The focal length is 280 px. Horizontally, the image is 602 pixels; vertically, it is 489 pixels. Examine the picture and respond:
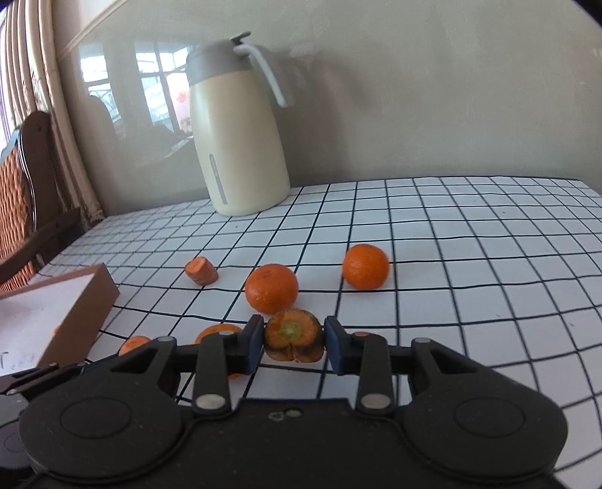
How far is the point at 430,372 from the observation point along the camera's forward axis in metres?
0.066

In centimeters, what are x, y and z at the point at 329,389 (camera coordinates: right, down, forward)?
(2.1, 8.1, 15.7)

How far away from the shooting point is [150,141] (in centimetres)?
54.4

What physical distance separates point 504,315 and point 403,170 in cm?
34.8

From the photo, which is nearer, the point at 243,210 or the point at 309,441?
the point at 309,441

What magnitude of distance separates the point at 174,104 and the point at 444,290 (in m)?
0.580

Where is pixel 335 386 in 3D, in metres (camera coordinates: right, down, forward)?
(0.025, 0.080, 0.158)

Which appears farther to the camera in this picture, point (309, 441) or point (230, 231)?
point (230, 231)

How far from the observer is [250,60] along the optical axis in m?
0.341

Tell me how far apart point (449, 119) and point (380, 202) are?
0.213 m

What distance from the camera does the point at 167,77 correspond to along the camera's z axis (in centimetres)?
45.3

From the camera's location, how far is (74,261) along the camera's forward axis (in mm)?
435

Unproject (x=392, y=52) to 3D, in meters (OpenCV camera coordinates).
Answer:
(0.157, -0.329, 0.347)

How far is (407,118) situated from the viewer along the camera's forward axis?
40.2 centimetres

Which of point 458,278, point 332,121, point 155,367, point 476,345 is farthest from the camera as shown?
point 332,121

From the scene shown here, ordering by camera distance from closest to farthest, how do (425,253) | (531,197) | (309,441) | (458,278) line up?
1. (309,441)
2. (458,278)
3. (425,253)
4. (531,197)

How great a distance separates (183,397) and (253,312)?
0.097 meters

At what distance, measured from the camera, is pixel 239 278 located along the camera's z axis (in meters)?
0.282

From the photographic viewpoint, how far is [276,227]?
1.200 feet

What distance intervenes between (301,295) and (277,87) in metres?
0.269

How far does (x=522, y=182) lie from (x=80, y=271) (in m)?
0.659

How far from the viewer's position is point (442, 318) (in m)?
0.181

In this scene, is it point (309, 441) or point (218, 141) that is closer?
point (309, 441)
